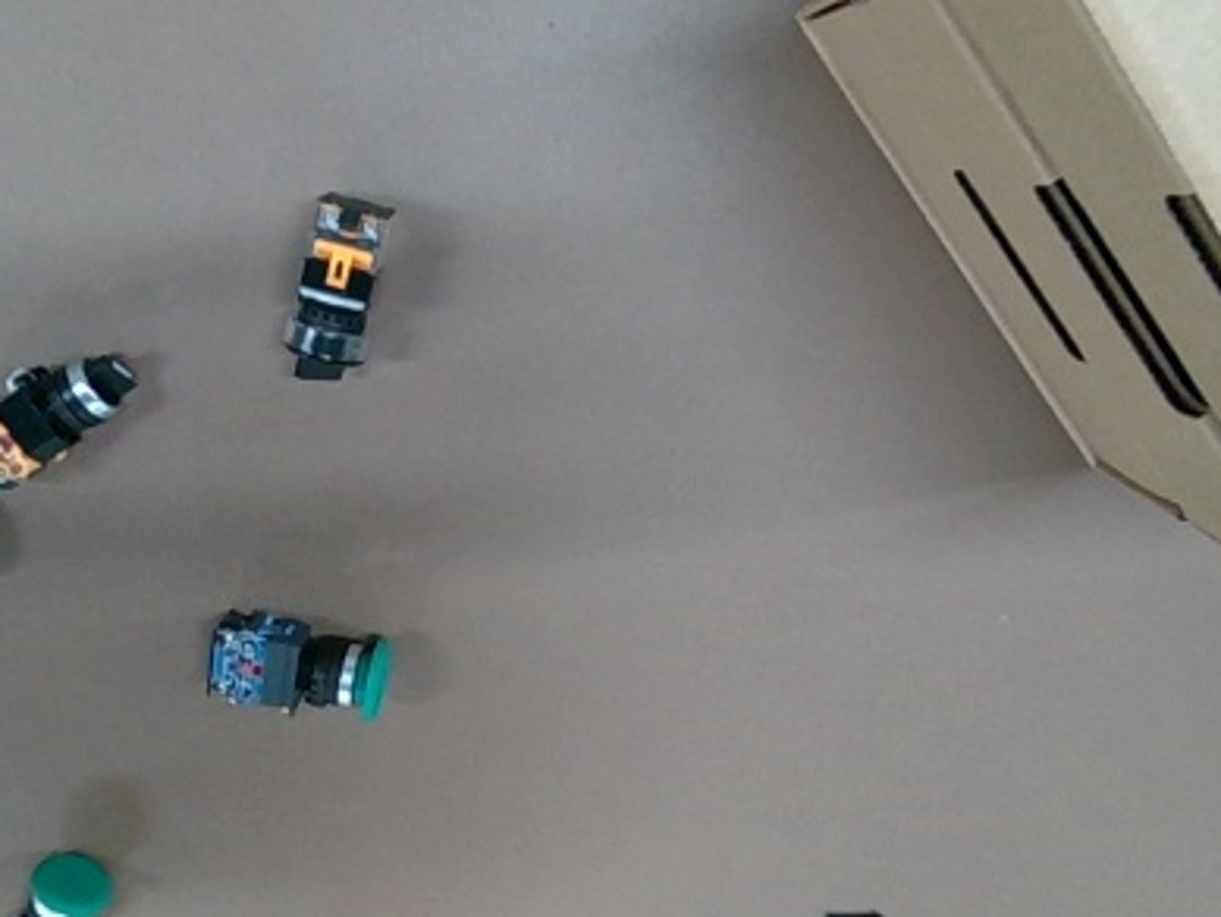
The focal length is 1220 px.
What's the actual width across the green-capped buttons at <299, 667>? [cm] about 3.9 cm
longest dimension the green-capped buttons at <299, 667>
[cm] about 8.0 cm
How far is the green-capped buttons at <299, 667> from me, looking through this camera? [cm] about 54.8 cm
